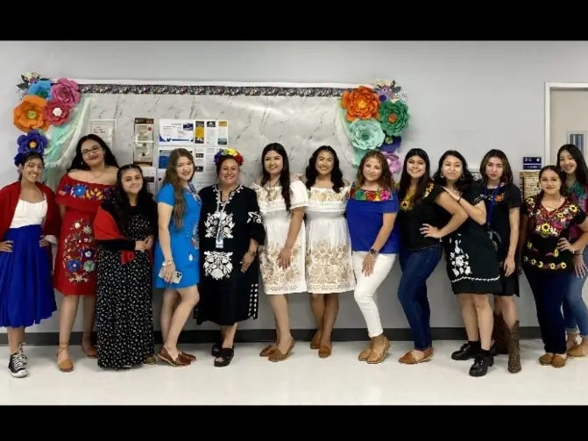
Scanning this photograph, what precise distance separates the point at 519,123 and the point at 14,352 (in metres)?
3.74

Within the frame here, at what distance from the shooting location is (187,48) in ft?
11.8

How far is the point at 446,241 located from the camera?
3.23 m

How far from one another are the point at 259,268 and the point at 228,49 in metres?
1.58

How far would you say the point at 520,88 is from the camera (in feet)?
12.4

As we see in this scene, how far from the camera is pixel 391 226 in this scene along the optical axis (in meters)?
3.21

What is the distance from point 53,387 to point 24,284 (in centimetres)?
66

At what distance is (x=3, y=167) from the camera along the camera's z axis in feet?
11.5

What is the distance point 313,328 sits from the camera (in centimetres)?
372

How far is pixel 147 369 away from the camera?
3.09 metres

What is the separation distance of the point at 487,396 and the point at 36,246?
2.76 metres

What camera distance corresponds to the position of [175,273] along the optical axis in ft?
10.1

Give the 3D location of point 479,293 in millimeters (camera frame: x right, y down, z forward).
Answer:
(1115, 437, 3088)

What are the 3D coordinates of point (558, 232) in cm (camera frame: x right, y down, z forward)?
(160, 7, 313)

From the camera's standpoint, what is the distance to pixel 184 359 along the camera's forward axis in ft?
10.5

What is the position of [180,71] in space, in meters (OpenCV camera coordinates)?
(-0.81, -1.06, 3.61)

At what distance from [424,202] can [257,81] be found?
4.80ft

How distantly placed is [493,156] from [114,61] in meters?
2.66
